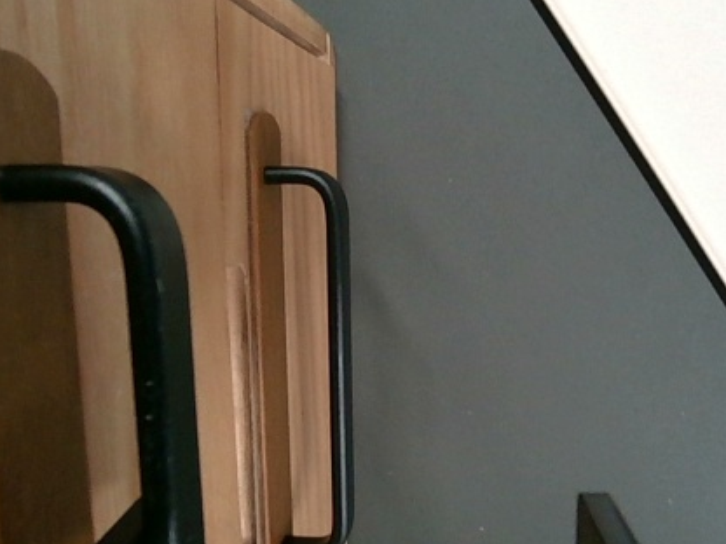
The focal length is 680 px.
[request] What distance separates point <435, 485> from the camera, in m? Return JSON.
[reply] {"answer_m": 0.415}
[request] Please identify which of point <196, 442> and point <356, 203> is nearest the camera. Return JSON.
[reply] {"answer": "point <196, 442>"}
[request] how far is it point <119, 201> to point <356, 203>
Answer in m. Return JSON.
[reply] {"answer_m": 0.281}
[request] I'd like to know the distance between point <196, 442> and point <166, 157>. Answer in m. Return JSON.
[reply] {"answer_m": 0.098}
[request] Determine whether point <587, 466> is located at a distance greater than 0.3 meters from the camera. Return JSON.
[reply] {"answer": true}
[request] Is point <166, 157> in excess of 0.08 meters from the lens? Return JSON.
[reply] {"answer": true}
